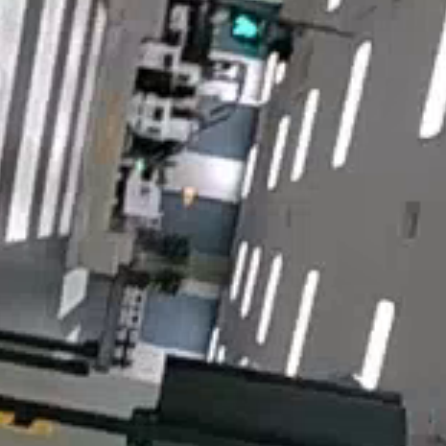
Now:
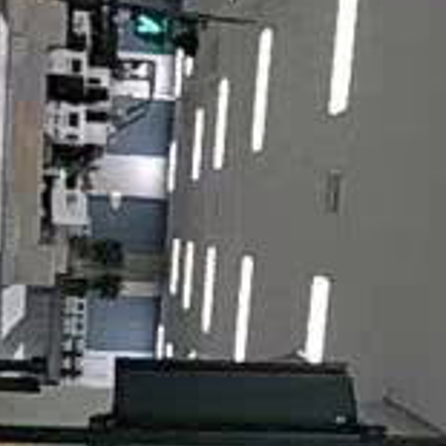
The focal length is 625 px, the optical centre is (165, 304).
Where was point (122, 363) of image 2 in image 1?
[172, 362]
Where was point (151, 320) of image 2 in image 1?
[207, 321]
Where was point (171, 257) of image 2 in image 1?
[236, 261]
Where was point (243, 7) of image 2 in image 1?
[343, 18]
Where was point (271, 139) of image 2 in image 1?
[355, 156]
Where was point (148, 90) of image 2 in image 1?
[235, 92]
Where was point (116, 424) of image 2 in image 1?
[158, 420]
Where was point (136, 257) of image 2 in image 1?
[201, 256]
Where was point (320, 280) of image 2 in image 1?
[386, 305]
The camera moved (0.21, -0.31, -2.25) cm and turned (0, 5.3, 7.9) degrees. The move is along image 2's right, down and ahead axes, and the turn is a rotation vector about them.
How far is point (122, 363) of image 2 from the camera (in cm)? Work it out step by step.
In image 1: (172, 362)
Lens distortion: small
With the camera's turn undone = (172, 362) rotated by (0, -5.3, -7.9) degrees = (122, 365)
Shift in y = 365 - 363 = 2 px, too small to triangulate
Estimated depth ≈ 173.2 cm
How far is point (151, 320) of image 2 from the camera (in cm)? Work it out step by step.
In image 1: (207, 321)
Lens distortion: small
With the camera's turn undone = (207, 321) rotated by (0, -5.3, -7.9) degrees = (151, 319)
Shift in y = 319 - 320 = -1 px, too small to triangulate
Estimated depth ≈ 1075.2 cm
